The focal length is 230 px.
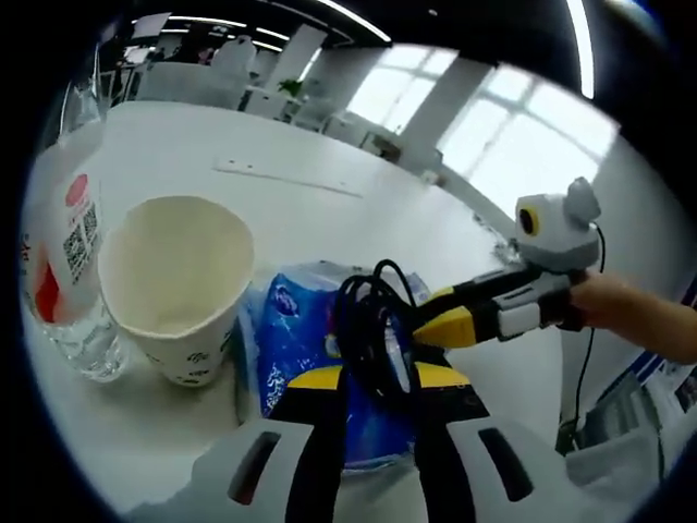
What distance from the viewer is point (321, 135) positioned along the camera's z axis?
835mm

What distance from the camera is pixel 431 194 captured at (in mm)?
1013

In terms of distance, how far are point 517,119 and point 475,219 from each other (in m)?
1.713

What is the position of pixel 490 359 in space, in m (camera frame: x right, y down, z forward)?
(0.159, 0.120, 0.260)

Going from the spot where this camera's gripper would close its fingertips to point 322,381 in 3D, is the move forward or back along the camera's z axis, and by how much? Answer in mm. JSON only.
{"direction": "back", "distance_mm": 33}

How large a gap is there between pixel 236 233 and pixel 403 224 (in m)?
0.394

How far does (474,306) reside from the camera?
0.160m

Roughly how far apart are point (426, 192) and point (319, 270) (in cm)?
89.0

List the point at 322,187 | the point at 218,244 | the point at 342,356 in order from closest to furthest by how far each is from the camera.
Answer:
the point at 218,244
the point at 342,356
the point at 322,187

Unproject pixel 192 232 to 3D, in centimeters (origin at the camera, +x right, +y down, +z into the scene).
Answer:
(-8.4, -1.7, 8.4)

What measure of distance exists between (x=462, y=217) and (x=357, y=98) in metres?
3.604

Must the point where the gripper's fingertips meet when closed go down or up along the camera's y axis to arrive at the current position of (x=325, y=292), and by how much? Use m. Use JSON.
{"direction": "up", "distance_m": 0.032}

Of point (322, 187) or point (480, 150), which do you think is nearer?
point (322, 187)

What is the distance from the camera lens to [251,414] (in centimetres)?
8.5

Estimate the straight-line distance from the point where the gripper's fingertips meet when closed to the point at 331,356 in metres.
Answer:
0.026

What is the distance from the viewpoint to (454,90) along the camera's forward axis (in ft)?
7.120

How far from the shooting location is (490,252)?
78.1 centimetres

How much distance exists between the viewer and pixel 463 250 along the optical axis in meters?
0.569

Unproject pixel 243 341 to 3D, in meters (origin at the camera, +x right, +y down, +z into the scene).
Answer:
(-0.068, 0.039, 0.106)

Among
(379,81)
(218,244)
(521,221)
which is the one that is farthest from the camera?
(379,81)

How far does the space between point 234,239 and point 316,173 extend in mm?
386

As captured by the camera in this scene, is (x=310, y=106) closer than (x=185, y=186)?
No

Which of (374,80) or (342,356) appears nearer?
(342,356)

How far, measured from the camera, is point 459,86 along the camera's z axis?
211.7cm

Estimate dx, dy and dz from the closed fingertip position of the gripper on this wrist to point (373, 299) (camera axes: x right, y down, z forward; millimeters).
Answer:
(4, -30, 25)

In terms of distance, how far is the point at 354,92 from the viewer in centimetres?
319.5

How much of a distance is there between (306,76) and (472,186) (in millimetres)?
4323
